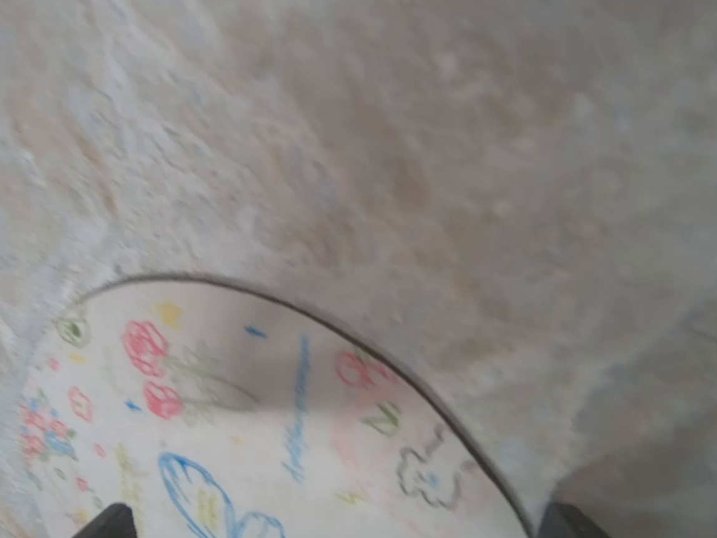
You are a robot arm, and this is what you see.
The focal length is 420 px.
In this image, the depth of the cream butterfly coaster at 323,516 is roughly 11.9 centimetres.
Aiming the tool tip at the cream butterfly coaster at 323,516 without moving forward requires 0.5 centimetres left and 2.2 centimetres down.
